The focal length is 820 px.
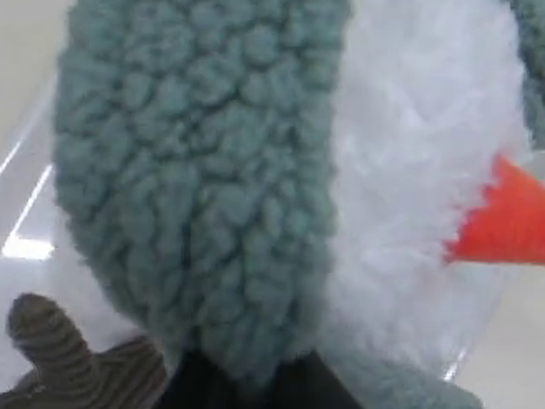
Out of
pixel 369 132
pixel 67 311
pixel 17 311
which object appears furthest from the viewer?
pixel 67 311

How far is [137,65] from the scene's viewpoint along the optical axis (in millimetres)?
110

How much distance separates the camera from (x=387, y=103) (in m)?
0.139

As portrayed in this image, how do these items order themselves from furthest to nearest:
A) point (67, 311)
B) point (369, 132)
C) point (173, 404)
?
point (67, 311) > point (369, 132) > point (173, 404)

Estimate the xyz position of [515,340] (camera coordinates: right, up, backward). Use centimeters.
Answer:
(9.5, -5.3, -32.9)

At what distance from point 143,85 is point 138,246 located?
0.022 m

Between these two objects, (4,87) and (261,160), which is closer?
(261,160)

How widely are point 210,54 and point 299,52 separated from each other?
0.012 metres

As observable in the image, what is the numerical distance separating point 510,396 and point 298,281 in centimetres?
24.5

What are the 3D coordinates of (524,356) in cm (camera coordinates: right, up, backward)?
(9.8, -5.9, -32.9)

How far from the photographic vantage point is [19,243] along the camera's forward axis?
32.3 cm

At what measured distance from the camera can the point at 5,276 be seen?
32.1cm

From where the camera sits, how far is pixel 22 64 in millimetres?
338

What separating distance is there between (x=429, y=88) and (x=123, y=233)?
0.062 metres

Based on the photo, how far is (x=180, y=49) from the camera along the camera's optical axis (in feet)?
0.356

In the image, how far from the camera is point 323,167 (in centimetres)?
10.7

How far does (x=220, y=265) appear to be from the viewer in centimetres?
10.7

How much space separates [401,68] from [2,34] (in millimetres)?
245

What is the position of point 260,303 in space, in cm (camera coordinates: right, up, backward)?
(-0.2, -1.3, -10.6)

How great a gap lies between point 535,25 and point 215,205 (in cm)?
8.4

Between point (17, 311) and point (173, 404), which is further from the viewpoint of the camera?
point (17, 311)

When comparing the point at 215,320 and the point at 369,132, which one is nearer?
the point at 215,320

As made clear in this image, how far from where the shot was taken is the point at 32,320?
16.7 centimetres
